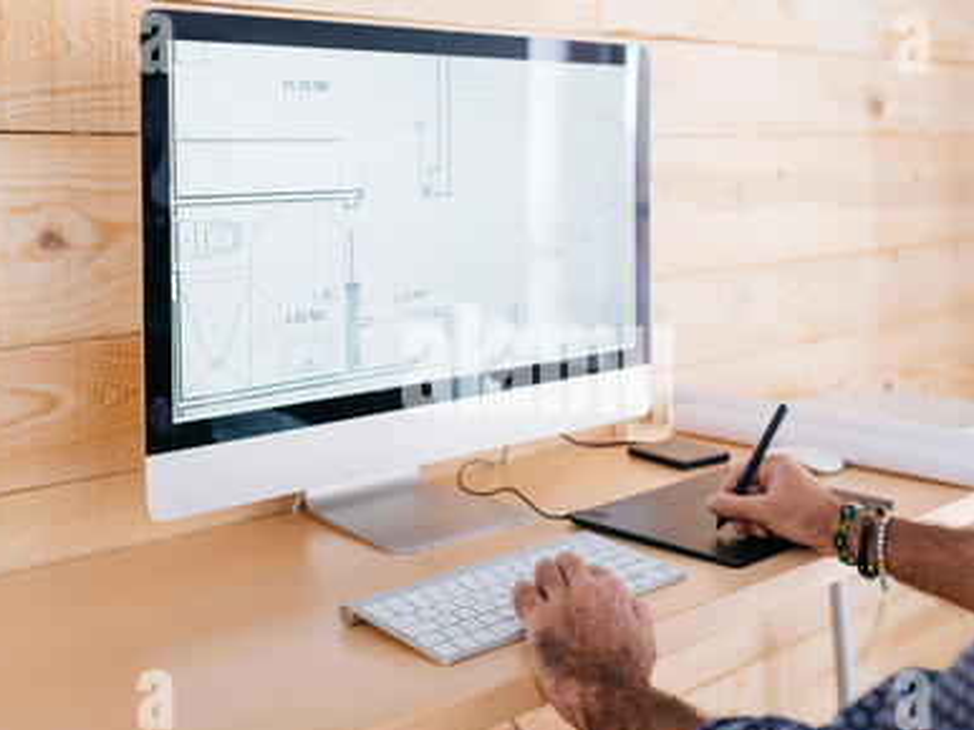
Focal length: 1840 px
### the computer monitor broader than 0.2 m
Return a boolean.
True

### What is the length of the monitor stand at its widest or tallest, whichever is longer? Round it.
0.2 m

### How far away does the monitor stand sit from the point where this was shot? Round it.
1.6 m

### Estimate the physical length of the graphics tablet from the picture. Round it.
0.3 m

